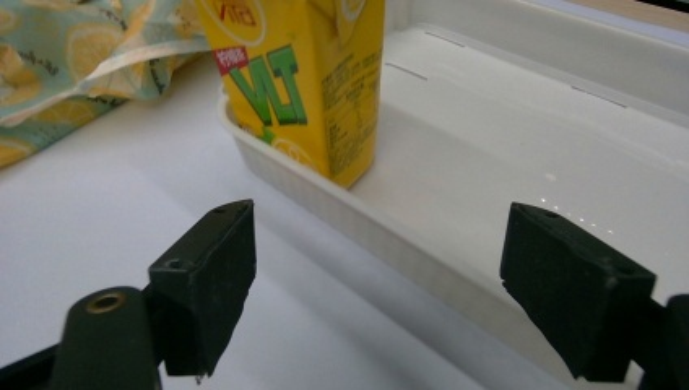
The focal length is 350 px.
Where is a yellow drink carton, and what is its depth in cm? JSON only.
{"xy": [301, 80], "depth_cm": 12.9}
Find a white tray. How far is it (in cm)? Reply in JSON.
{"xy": [520, 122], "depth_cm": 22.0}
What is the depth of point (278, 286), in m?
0.160
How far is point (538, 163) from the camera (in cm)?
20.0
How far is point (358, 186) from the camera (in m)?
0.192
